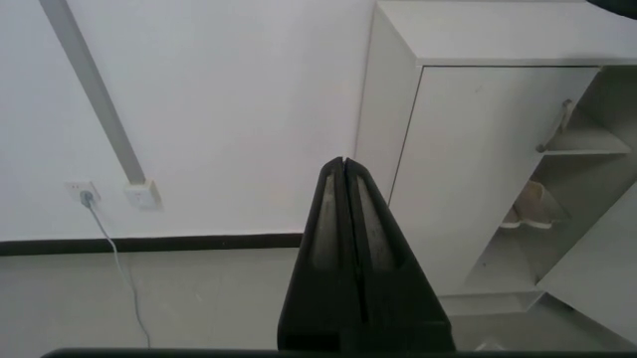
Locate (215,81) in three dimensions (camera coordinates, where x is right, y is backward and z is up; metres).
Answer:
(-0.213, -0.680, 0.214)

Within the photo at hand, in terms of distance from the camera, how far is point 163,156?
0.81 meters

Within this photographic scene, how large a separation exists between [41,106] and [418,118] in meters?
0.78

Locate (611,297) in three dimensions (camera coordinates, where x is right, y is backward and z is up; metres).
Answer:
(0.697, -0.754, -0.274)

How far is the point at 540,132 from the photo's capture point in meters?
0.48

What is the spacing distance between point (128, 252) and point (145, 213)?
0.21 m

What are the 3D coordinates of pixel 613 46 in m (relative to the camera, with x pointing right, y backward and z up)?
(0.400, -0.431, 0.184)

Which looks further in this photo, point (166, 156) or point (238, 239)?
point (238, 239)

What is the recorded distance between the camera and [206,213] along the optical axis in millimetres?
957

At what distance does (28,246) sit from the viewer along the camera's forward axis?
1009 millimetres

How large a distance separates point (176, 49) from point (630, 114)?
901 millimetres

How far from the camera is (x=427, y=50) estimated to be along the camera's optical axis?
0.40 metres

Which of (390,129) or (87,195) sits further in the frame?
(87,195)

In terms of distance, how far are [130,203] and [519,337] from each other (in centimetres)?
116.7

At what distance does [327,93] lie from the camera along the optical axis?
714mm

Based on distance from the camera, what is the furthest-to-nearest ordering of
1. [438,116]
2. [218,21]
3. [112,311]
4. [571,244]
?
[112,311] > [571,244] > [218,21] > [438,116]

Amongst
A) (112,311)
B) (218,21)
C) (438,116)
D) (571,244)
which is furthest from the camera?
(112,311)

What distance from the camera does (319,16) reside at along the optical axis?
1.991ft

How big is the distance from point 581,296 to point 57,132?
4.361 ft

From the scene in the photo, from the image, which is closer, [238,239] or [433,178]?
[433,178]

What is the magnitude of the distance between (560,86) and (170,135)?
29.63 inches

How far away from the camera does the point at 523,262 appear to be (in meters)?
0.92

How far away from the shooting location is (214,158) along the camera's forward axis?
0.82 metres
